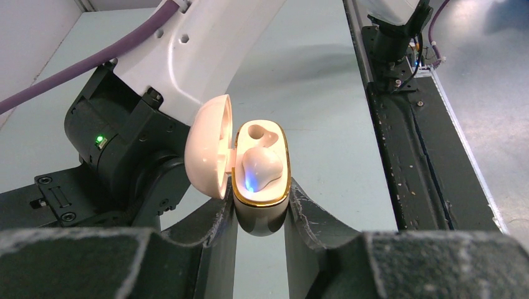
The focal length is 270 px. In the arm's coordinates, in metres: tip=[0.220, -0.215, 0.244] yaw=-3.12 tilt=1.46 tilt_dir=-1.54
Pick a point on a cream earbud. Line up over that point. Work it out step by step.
Cream earbud: at (261, 161)
Spot straight below the gripper: (263, 184)
Offset right in the picture ≈ 0.005 m
Offset up in the picture ≈ -0.015 m, ignoring height (the point only appears above the landing spot because of the viewpoint)
Picture right, in the arm's axes = (cos(yaw), sin(yaw)) = (cos(-3.12), sin(-3.12)) = (-1.000, -0.022)
Picture up, in the arm's axes = (-sin(yaw), cos(yaw)) = (0.022, -1.000)
Move = offset right × picture right + offset up × picture up = 0.005 × (-1.000, -0.022) + (-0.015) × (0.022, -1.000) = (-0.005, 0.015) m
Target = tip + move = (0.220, -0.215) + (-0.005, 0.015) = (0.215, -0.200) m
Distance to move = √((-0.005)² + 0.015²) = 0.016 m
Lined up to begin with (within 0.02 m)? 0.016 < 0.02, so yes
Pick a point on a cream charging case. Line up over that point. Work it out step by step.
Cream charging case: at (212, 160)
Spot straight below the gripper: (263, 184)
Offset right in the picture ≈ -0.011 m
Offset up in the picture ≈ -0.020 m, ignoring height (the point only appears above the landing spot because of the viewpoint)
Picture right, in the arm's axes = (cos(yaw), sin(yaw)) = (cos(-3.12), sin(-3.12)) = (-1.000, -0.022)
Picture up, in the arm's axes = (-sin(yaw), cos(yaw)) = (0.022, -1.000)
Move = offset right × picture right + offset up × picture up = -0.011 × (-1.000, -0.022) + (-0.020) × (0.022, -1.000) = (0.011, 0.020) m
Target = tip + move = (0.220, -0.215) + (0.011, 0.020) = (0.231, -0.195) m
Distance to move = √(0.011² + 0.020²) = 0.023 m
Lined up to begin with (within 0.02 m)? 0.023 ≥ 0.02, so no
